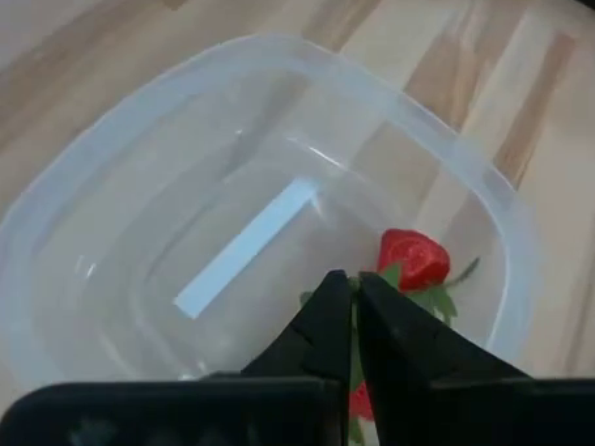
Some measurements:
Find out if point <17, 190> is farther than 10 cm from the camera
yes

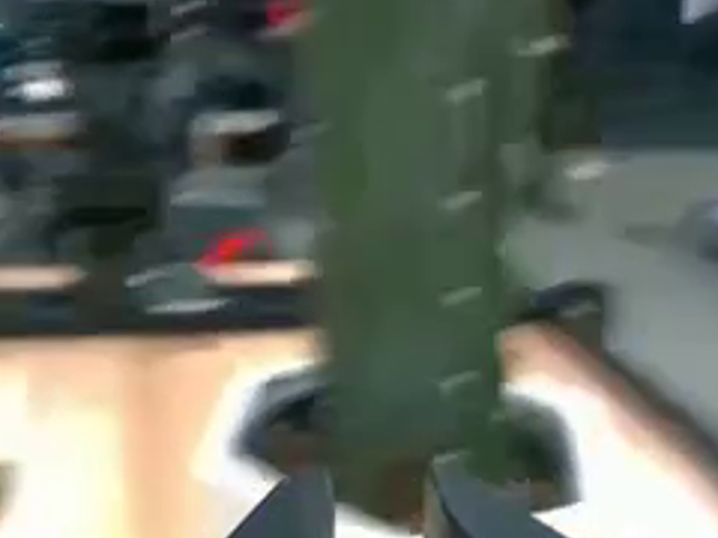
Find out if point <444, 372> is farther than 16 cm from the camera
yes

